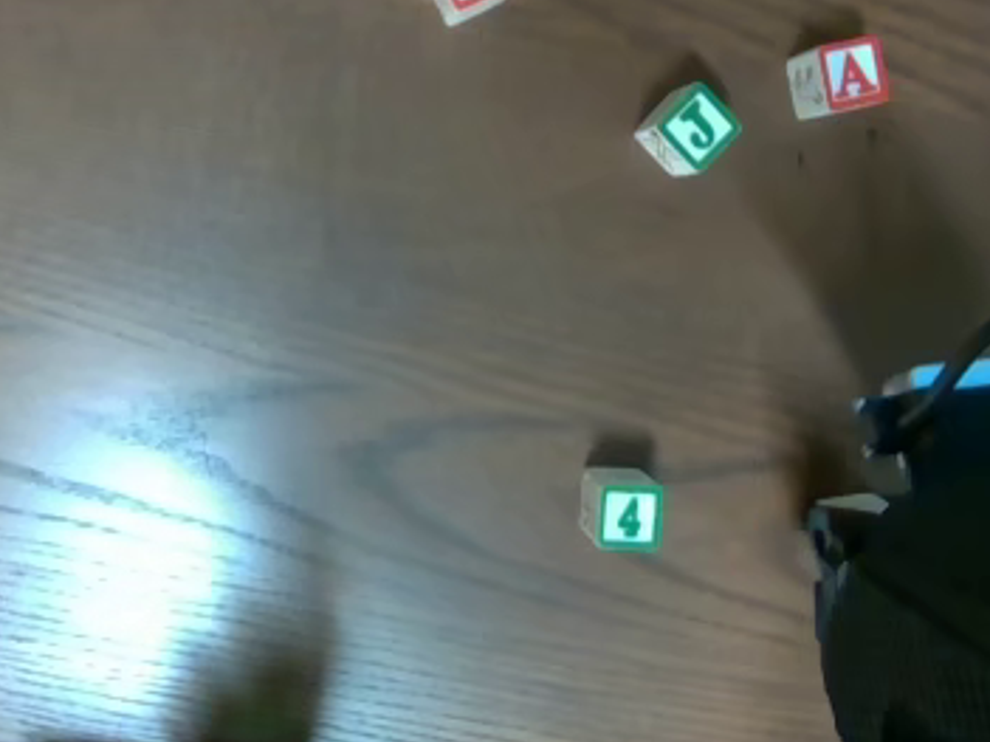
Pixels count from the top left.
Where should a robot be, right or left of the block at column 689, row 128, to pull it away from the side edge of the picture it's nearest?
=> left
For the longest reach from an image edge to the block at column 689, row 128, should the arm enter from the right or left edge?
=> left
